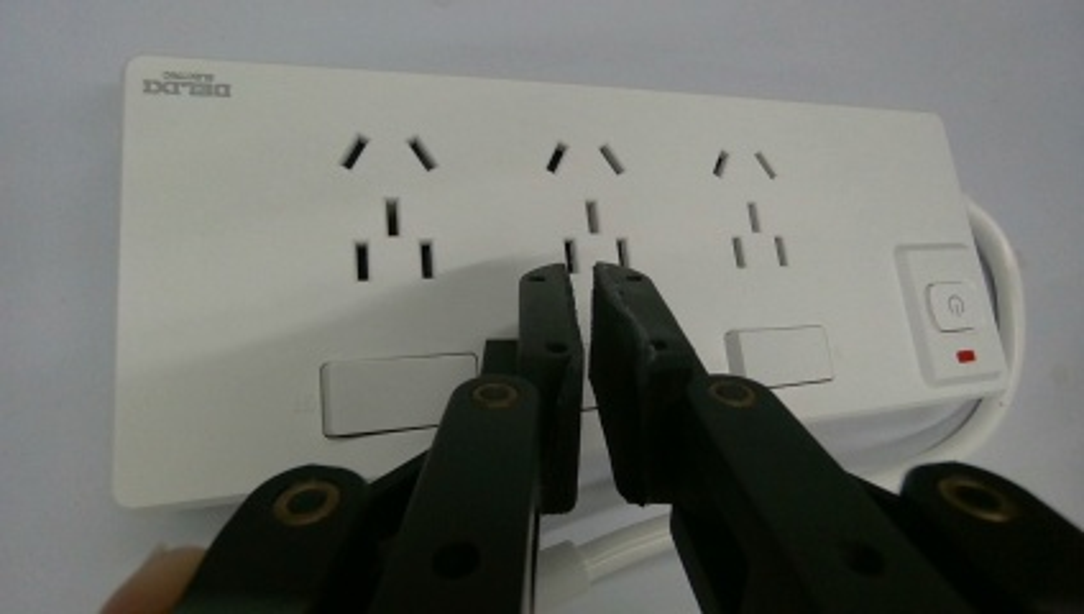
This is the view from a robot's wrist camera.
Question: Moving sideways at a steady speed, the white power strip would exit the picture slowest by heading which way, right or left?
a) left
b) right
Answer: b)

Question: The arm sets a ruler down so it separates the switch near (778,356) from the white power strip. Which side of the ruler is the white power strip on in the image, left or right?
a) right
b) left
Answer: b)

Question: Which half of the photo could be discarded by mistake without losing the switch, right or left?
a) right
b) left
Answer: b)

